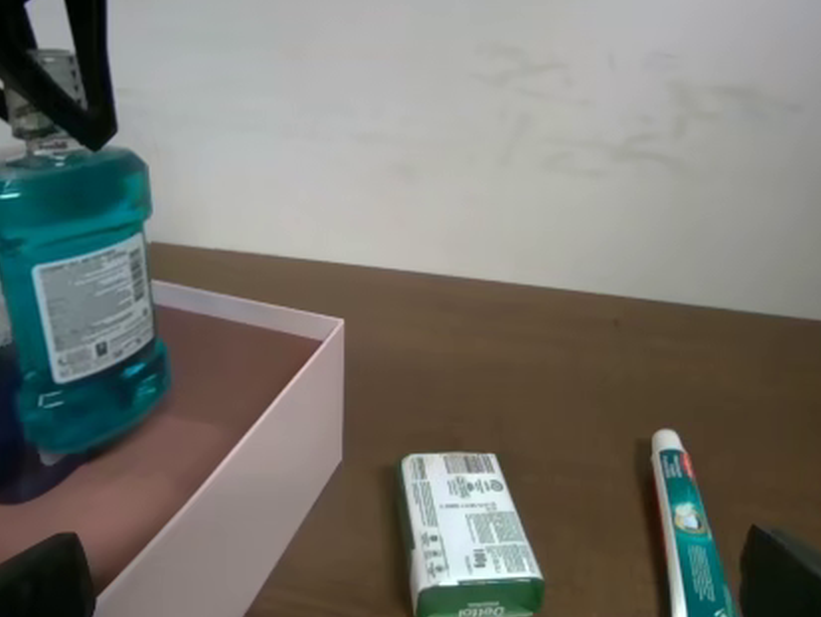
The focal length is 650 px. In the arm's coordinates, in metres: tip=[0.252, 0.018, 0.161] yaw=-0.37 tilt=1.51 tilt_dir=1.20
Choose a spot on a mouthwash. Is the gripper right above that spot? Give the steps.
Mouthwash: pixel (68, 303)
Where the gripper would land: below the picture
Offset right in the picture ≈ -0.138 m
Offset up in the picture ≈ 0.175 m
Picture right, in the arm's axes = (cos(yaw), sin(yaw)) = (cos(-0.37), sin(-0.37)) = (0.932, -0.362)
Picture up, in the arm's axes = (-sin(yaw), cos(yaw)) = (0.362, 0.932)
Move = offset right × picture right + offset up × picture up = -0.138 × (0.932, -0.362) + 0.175 × (0.362, 0.932) = (-0.065, 0.213) m
Target = tip + move = (0.252, 0.018) + (-0.065, 0.213) = (0.187, 0.231) m
Distance to move = √((-0.065)² + 0.213²) = 0.223 m
Lined up (within 0.02 m)? 0.223 ≥ 0.02, so no
